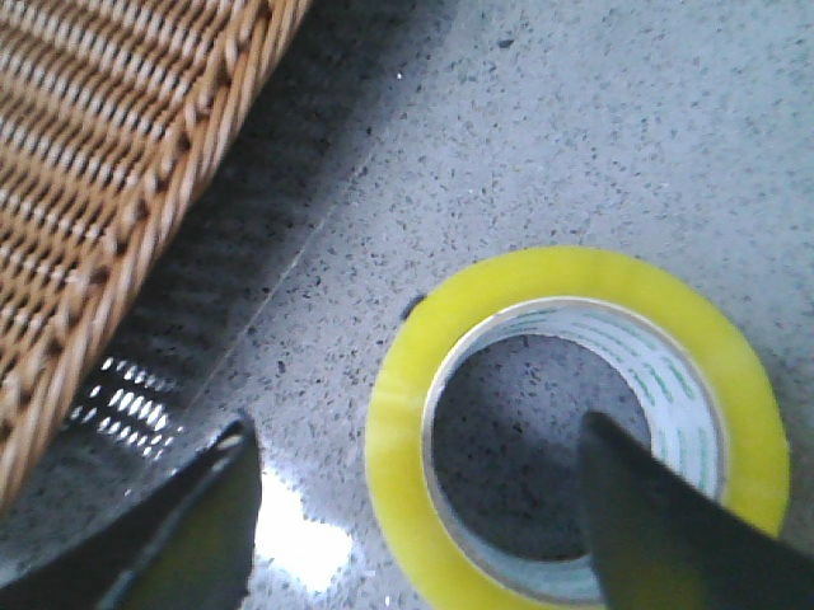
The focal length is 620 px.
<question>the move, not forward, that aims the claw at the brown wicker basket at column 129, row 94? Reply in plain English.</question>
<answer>For a straight-on approach to the brown wicker basket, shift the end effector 106 millimetres to the left and 57 millimetres up.</answer>
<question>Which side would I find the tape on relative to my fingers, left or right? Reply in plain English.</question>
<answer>The lateral correction needed for the tape is to the right.</answer>
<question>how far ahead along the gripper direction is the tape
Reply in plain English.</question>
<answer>The tape lies ahead of the gripper tips, along the gripper axis, by 60 millimetres.</answer>
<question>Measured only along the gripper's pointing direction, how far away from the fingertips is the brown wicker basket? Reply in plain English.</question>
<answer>The forward offset of the brown wicker basket from the gripper's fingertips along the approach axis is 154 millimetres.</answer>
